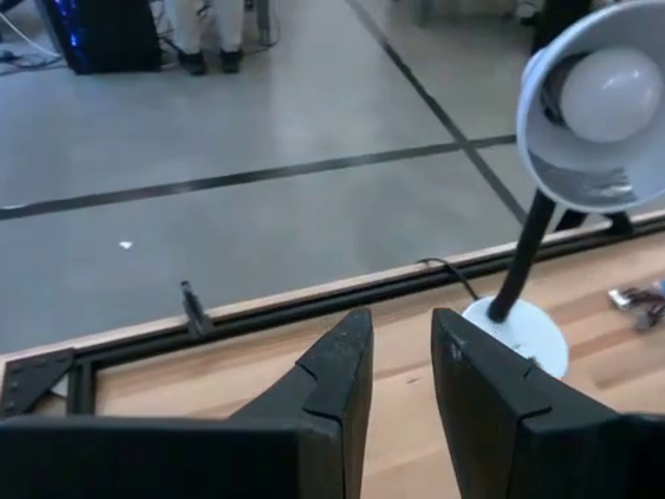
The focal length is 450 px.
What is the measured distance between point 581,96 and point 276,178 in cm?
185.9

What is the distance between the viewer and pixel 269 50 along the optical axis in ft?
9.78

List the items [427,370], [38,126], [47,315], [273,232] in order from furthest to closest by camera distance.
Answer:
[38,126]
[273,232]
[47,315]
[427,370]

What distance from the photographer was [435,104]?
2608 mm

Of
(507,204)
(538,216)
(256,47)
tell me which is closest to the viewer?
(538,216)

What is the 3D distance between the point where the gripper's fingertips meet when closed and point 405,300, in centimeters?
45.6

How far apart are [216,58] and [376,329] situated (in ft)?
9.02

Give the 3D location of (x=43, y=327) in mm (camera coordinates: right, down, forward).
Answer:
(-937, 256, 1518)

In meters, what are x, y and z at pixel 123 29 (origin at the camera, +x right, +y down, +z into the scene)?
(-1.159, -1.227, 2.585)

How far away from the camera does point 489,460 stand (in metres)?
0.07

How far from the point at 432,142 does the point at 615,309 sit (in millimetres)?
1899

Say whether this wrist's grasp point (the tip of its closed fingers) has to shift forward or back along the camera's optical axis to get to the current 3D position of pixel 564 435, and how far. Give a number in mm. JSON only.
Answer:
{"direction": "back", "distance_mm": 61}

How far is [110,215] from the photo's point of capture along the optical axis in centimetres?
188.2

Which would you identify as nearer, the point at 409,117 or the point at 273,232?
the point at 273,232

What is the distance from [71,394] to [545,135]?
47.9 centimetres

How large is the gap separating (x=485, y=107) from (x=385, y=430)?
8.356 feet

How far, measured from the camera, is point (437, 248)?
71.41 inches

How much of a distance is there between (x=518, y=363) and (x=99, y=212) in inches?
81.58

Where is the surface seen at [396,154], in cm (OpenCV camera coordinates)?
(32.9, -47.8, 225.1)

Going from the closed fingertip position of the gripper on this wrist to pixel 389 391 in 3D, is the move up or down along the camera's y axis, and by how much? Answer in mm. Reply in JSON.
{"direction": "down", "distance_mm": 132}

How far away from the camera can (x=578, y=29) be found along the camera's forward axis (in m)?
0.26

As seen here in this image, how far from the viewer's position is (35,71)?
8.709 feet

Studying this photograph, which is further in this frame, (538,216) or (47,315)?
(47,315)

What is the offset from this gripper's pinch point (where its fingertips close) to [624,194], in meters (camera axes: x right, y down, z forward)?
(0.187, -0.059, 0.192)

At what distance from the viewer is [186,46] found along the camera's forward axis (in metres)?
2.67

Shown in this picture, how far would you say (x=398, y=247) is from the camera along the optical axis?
5.945 feet
